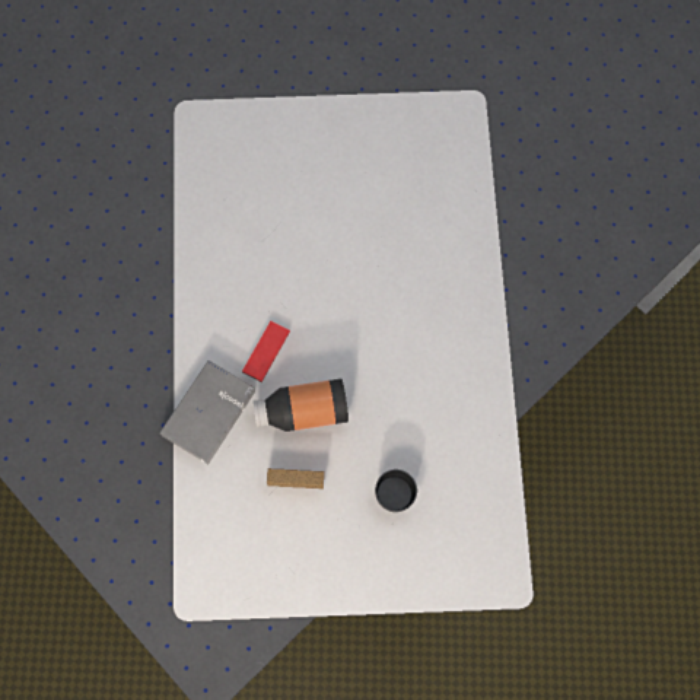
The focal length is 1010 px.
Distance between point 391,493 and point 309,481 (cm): 9.3 centimeters
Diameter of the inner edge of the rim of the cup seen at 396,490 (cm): 4.3 centimeters
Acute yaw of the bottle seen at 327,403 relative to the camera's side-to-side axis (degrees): 9°
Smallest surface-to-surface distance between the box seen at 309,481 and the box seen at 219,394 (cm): 6.2 centimeters
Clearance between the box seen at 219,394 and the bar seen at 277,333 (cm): 1.1 centimeters
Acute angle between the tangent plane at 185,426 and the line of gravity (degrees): 90°
